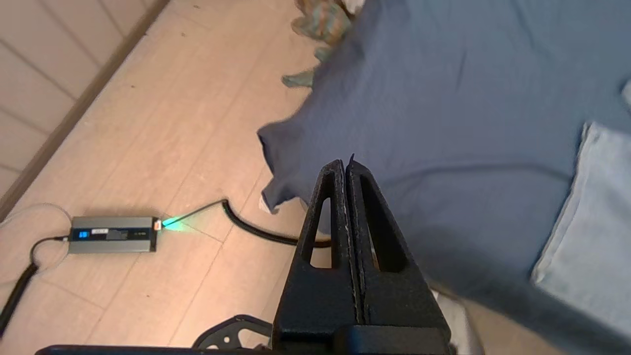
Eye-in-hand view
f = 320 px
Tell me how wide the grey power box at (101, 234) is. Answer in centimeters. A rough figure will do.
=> Roughly 11 centimeters.
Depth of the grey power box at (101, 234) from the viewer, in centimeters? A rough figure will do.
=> I'd say 102 centimeters.
